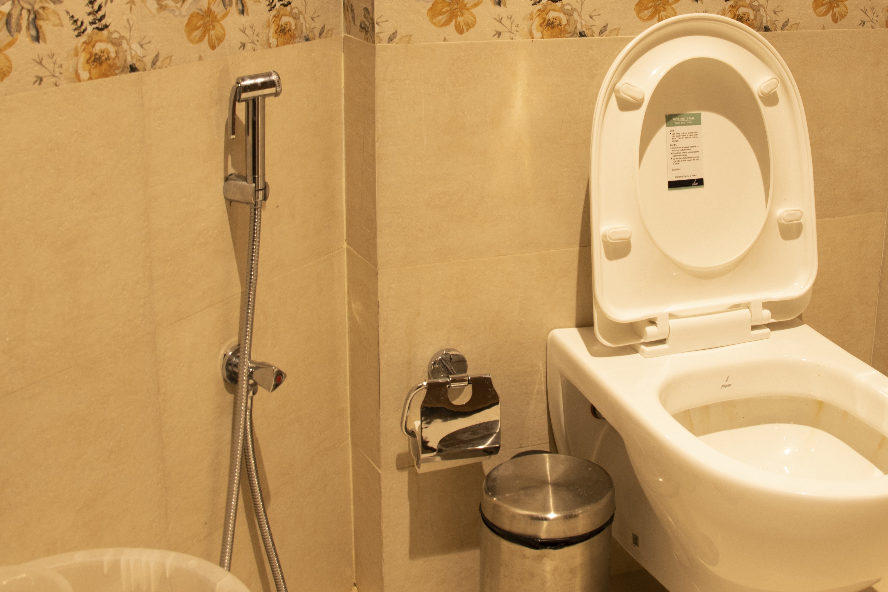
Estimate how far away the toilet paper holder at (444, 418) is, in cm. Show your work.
Edge pixels: (446, 349), (446, 469)
Real span ≈ 16.3 cm
Span in pixels = 469 − 349 = 120 px
Focal length ≈ 1120 px
Distance = focal length × real span ÷ span in pixels = 1120 × 16.3 ÷ 120 = 152.1 cm
